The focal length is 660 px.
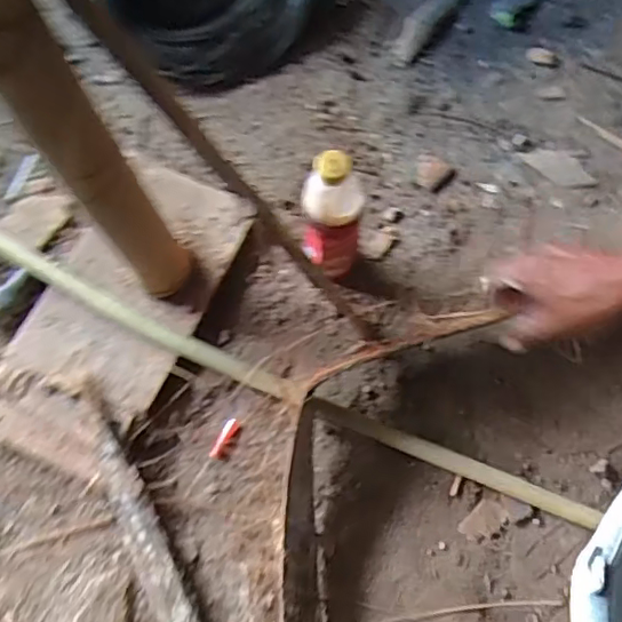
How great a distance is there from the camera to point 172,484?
0.66 meters

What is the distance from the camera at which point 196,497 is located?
65.8cm

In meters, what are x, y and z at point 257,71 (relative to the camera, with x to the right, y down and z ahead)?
(-0.064, -0.287, 0.789)

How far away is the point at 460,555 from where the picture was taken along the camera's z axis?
2.149 ft

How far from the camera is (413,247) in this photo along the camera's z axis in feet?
2.45

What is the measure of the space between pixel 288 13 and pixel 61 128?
39.5 centimetres

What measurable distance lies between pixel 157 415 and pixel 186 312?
0.368 feet

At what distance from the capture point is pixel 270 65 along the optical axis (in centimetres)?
79.8

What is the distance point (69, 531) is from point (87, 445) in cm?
8.3

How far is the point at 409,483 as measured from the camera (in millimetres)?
674

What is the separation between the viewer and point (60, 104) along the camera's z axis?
0.45 metres

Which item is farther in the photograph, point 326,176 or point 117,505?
point 117,505

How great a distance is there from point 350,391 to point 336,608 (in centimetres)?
21.3

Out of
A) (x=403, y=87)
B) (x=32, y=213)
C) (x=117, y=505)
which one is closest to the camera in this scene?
(x=117, y=505)

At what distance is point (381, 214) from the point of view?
29.68 inches

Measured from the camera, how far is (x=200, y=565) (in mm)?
638

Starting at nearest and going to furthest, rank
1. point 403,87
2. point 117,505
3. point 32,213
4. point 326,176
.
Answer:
point 326,176 < point 117,505 < point 32,213 < point 403,87

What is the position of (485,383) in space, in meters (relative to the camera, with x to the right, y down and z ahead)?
(0.186, 0.077, 0.704)

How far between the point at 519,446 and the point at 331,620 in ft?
0.84

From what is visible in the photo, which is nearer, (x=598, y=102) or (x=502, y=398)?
(x=502, y=398)

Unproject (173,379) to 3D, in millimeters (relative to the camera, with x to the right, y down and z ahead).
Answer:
(-142, 70, 681)

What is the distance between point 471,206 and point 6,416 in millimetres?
552
